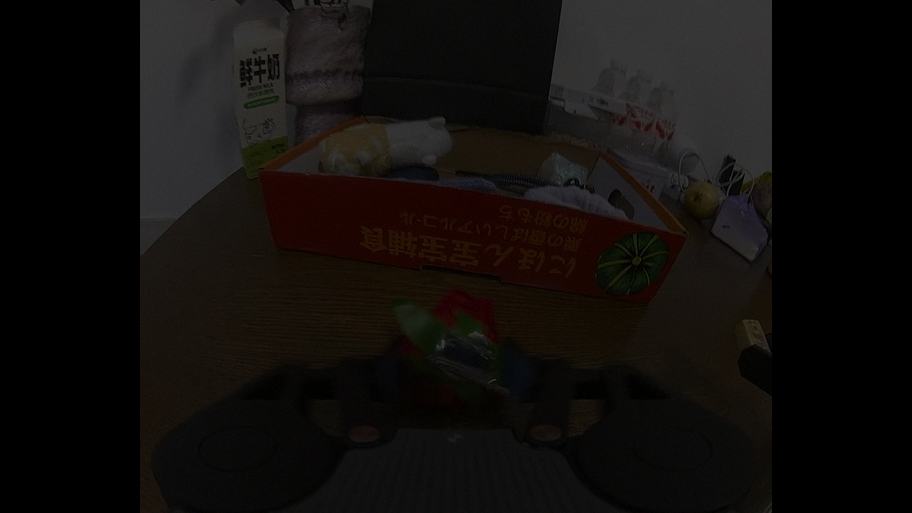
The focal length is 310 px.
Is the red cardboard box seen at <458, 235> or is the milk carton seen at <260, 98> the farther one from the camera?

The milk carton is more distant.

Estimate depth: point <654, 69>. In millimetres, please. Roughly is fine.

Roughly 439 mm.

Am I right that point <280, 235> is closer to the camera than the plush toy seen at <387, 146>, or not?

yes

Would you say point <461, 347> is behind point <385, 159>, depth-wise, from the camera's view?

no

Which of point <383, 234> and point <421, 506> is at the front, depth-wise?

Point <421, 506>, by the look of it.

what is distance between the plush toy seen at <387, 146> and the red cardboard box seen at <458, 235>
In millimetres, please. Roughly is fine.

Roughly 140 mm in a straight line.

